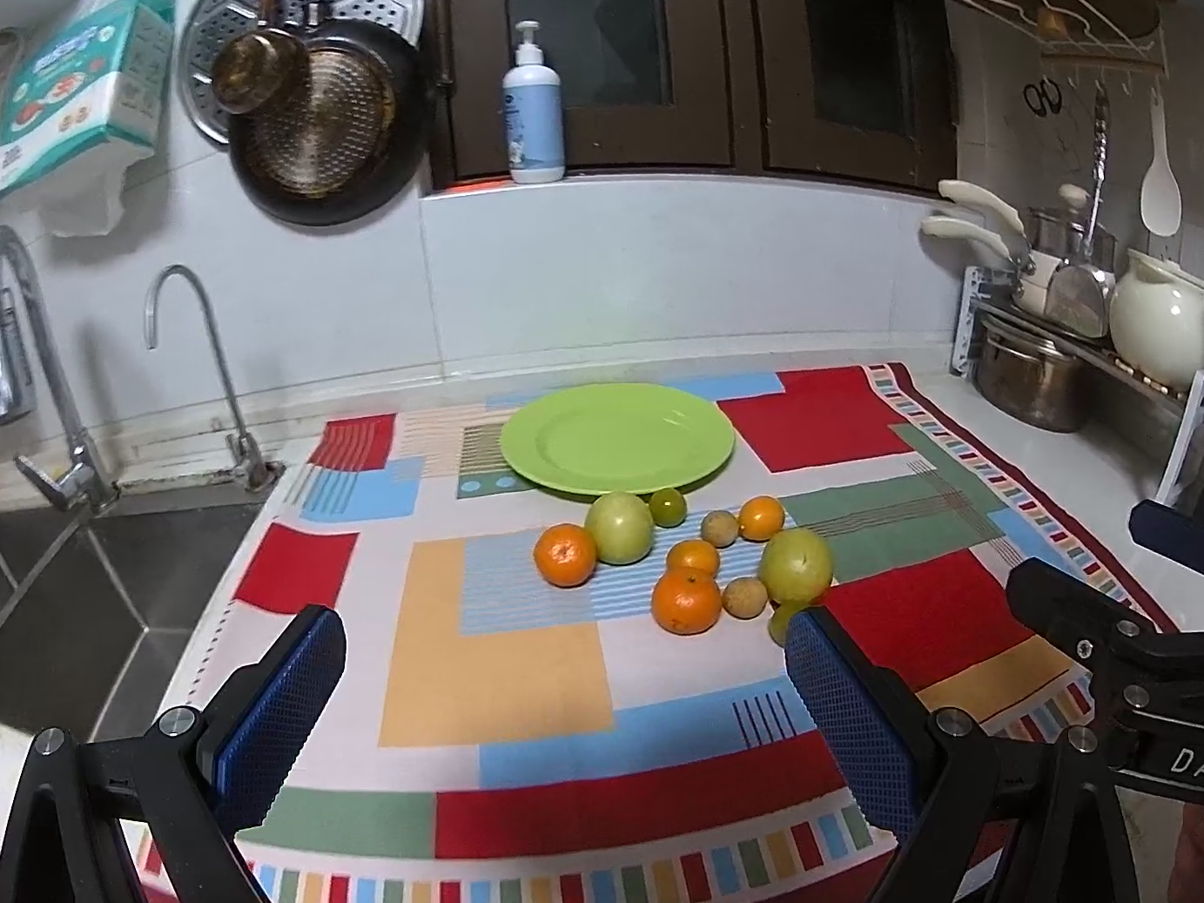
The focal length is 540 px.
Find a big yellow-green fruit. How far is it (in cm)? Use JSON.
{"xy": [796, 562], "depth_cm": 29.6}
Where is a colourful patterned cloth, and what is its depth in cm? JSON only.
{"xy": [534, 791], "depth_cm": 22.1}
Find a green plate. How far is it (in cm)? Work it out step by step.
Pixel: (593, 436)
Edge pixels: (500, 442), (734, 434)
Size in pixels = sqrt((734 - 500)**2 + (442 - 434)**2) = 234 px
Actual size ~ 21.8 cm
Distance = focal length * actual size / size in pixels = 540 * 21.8 / 234 = 50.3 cm
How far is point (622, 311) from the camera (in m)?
0.58
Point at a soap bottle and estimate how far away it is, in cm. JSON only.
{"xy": [529, 87], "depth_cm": 45.0}
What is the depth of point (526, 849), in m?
0.19
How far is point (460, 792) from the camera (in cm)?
22.1
